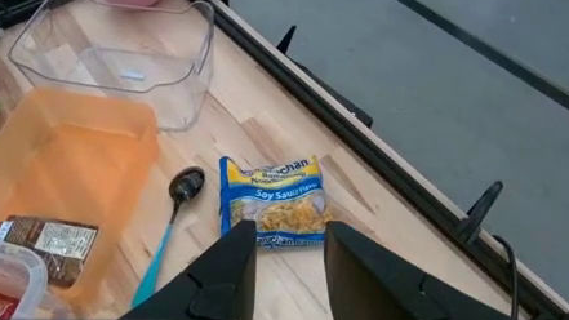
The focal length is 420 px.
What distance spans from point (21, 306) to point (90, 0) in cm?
63.5

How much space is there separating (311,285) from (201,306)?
1.455ft

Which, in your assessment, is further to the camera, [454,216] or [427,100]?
[427,100]

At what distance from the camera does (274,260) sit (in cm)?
49.9

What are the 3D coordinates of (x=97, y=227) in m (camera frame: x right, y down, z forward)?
(-0.233, 0.084, 0.503)

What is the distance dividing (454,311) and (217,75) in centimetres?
63.5

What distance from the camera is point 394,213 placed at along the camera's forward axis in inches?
21.38

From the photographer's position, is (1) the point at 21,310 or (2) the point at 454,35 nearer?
(1) the point at 21,310

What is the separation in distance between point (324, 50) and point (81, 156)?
1.617 meters

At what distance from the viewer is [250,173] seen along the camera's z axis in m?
0.513

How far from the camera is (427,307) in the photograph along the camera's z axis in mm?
64

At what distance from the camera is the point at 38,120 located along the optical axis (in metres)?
0.563

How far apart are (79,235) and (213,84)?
299 mm

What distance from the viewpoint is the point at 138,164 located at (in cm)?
52.2

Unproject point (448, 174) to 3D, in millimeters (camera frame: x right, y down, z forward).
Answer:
(619, 57, 1645)

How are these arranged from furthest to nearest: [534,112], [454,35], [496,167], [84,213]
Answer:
[454,35] > [534,112] > [496,167] > [84,213]

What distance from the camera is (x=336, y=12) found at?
2.201 meters

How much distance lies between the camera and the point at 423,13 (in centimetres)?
221.7

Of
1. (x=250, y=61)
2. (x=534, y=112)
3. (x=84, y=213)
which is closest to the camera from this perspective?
(x=84, y=213)

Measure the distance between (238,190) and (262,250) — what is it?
79 mm

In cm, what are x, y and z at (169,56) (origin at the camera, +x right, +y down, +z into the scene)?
(-19.2, -17.3, 68.7)

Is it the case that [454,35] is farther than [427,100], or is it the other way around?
[454,35]

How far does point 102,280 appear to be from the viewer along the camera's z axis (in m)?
0.472
